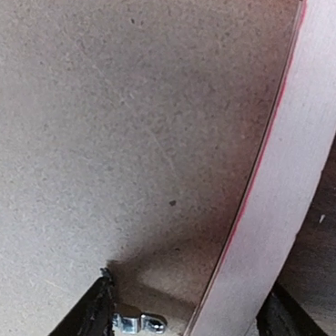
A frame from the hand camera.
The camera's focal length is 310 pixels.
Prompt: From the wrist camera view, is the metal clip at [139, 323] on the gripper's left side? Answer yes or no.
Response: yes

